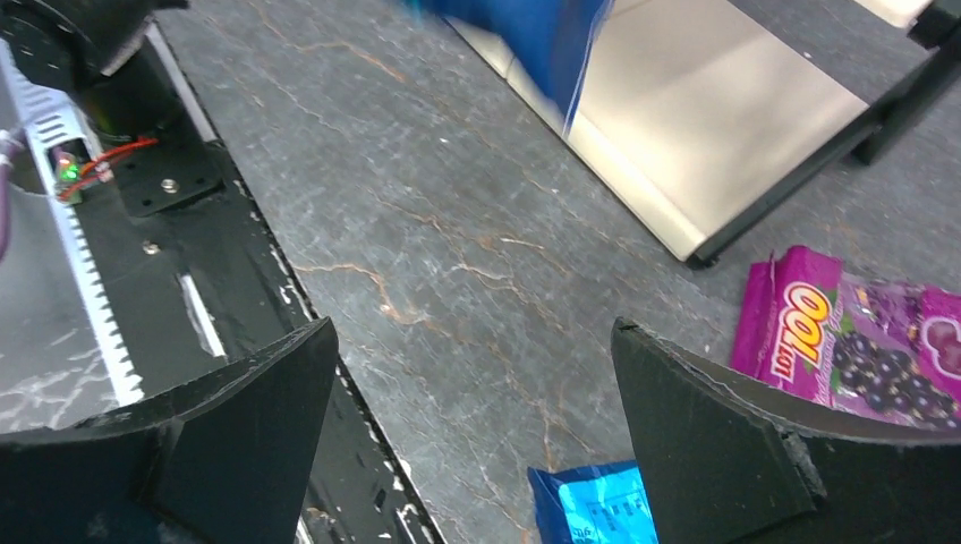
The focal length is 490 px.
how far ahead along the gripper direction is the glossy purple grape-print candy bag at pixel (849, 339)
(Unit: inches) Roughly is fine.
3

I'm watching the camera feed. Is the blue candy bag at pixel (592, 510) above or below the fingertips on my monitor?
Below

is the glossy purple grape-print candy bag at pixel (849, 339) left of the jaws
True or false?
False

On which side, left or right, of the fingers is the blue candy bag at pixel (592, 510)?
right

